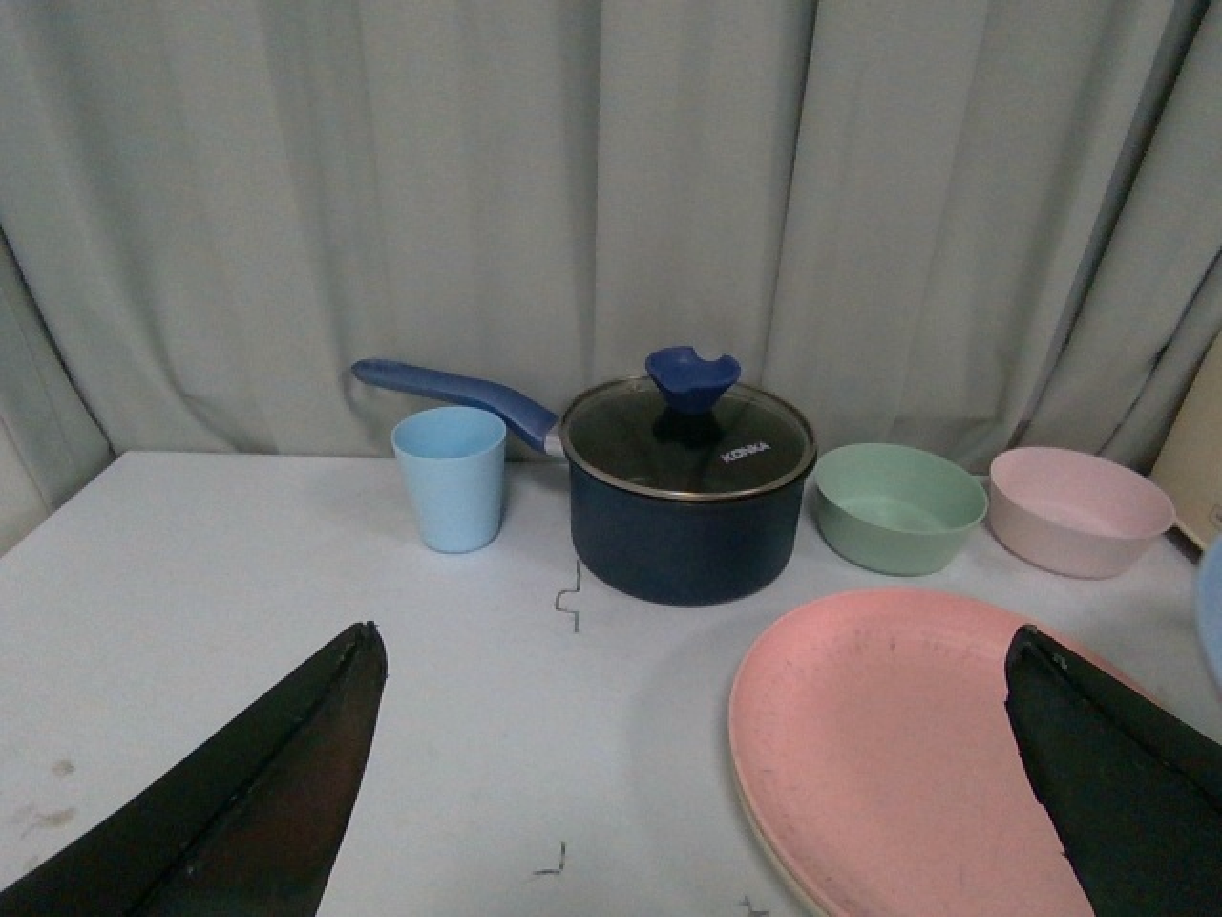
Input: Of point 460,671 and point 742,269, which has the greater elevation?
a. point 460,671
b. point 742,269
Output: b. point 742,269
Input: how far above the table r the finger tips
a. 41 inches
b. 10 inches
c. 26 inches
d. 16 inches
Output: b. 10 inches
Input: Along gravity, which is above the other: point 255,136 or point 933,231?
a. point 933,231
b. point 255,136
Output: b. point 255,136
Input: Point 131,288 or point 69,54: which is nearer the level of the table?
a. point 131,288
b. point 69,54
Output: a. point 131,288
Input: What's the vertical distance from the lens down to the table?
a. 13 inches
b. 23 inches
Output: a. 13 inches
